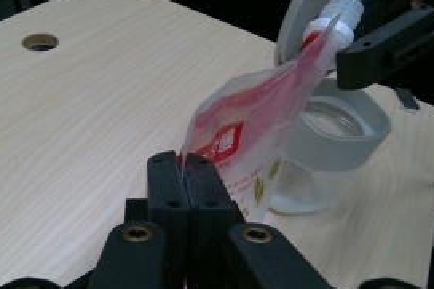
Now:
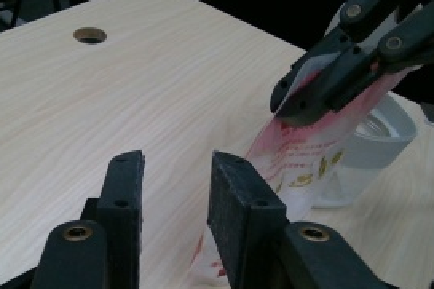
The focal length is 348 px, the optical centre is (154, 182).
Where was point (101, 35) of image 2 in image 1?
[52, 41]
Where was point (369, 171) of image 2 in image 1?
[343, 172]
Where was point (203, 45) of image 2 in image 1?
[163, 44]
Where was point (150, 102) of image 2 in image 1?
[107, 111]
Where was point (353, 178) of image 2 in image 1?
[327, 180]
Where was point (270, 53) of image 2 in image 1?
[235, 47]
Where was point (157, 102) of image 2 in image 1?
[114, 111]
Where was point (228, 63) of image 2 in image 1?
[191, 61]
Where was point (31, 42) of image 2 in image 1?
out of view
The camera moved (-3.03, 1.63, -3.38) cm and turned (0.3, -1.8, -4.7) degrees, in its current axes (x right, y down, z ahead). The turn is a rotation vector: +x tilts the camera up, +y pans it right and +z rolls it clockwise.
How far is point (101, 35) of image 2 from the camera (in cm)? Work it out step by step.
Same point in image 1: (52, 41)
Lens distortion: small
Corrected for the turn = (52, 41) rotated by (-0.3, 1.8, 4.7) degrees = (76, 37)
Shift in x = 76 - 101 = -25 px
Pixels from centre = 76 - 154 = -78 px
Depth = (focal length * move right - pixels from centre * move ahead) / shift = (348 * (-3.03) - (-78) * (-3.38)) / (-25) = (-1054.44 - 263.64) / (-25) = -1318.08 / (-25) = 52.7 cm
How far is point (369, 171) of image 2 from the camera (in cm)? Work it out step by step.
Same point in image 1: (343, 172)
Lens distortion: small
Corrected for the turn = (343, 172) rotated by (-0.3, 1.8, 4.7) degrees = (358, 190)
Shift in y = 190 - 171 = 19 px
Pixels from centre = 190 - 182 = 8 px
Depth = (focal length * move down - pixels from centre * move ahead) / shift = (348 * 1.63 - 8 * (-3.38)) / 19 = (567.24 - (-27.04)) / 19 = 594.28 / 19 = 31.3 cm
